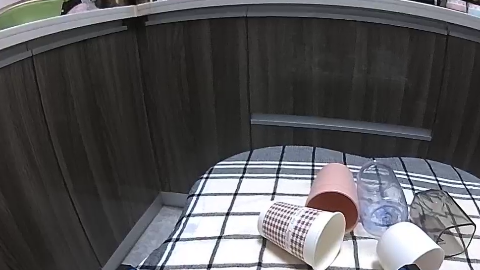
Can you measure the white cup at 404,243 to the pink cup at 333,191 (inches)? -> About 4.4 inches
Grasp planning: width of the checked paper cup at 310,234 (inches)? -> About 2.3 inches
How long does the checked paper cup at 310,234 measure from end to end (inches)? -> About 4.2 inches
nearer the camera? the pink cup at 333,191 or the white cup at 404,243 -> The white cup
